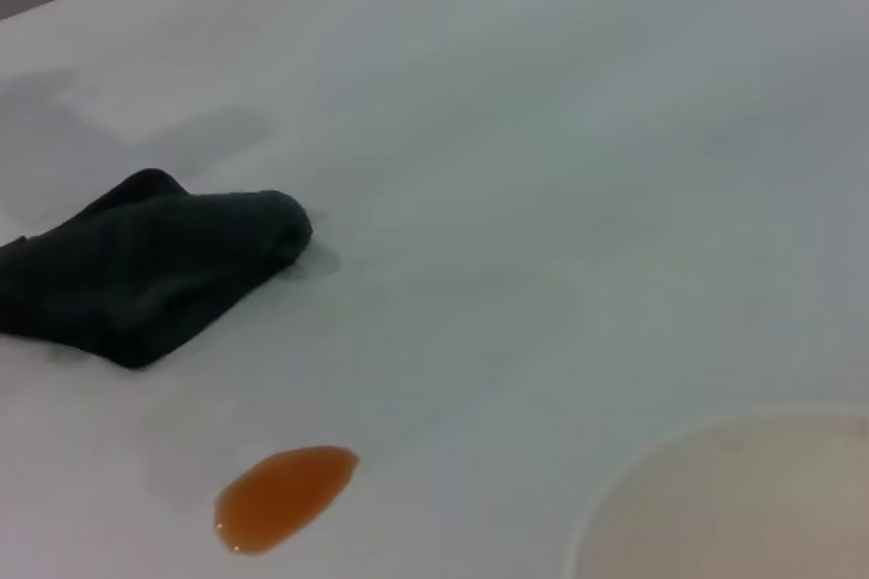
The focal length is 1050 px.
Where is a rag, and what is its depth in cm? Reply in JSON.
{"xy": [139, 267], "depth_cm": 37.3}
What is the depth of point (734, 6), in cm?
53.4
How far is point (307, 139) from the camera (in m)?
0.48
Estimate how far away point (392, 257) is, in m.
0.39
